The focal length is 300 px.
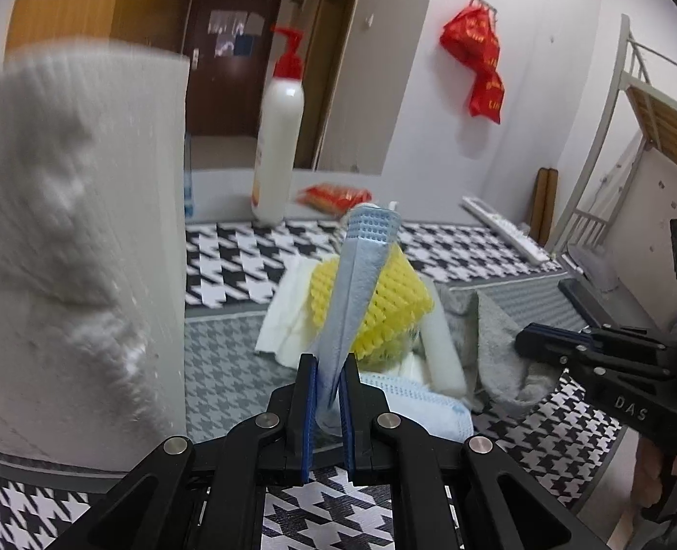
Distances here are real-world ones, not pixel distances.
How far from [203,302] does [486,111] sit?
1.582 metres

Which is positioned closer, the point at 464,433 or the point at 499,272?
the point at 464,433

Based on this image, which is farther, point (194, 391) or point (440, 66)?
point (440, 66)

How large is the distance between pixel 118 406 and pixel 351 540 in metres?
0.119

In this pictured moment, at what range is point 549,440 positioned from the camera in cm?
15.9

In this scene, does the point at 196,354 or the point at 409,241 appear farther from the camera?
the point at 409,241

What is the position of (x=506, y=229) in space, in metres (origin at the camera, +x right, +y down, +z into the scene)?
(0.272, -0.075, 0.427)

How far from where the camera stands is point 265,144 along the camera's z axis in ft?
0.826

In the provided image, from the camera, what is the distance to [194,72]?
2549mm

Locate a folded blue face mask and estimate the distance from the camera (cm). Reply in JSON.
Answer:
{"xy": [353, 297], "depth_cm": 9.6}

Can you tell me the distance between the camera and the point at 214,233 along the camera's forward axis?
271 mm

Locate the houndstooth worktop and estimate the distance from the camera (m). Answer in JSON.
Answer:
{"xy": [226, 258], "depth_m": 0.245}

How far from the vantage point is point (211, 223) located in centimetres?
28.4

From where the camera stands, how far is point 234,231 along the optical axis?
0.280m

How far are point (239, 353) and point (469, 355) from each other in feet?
0.497

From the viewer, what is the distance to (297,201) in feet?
1.180

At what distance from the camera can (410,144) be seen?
1316mm

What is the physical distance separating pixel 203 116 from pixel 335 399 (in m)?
3.797

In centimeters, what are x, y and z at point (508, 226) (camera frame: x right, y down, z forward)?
(28.0, -8.1, 43.2)
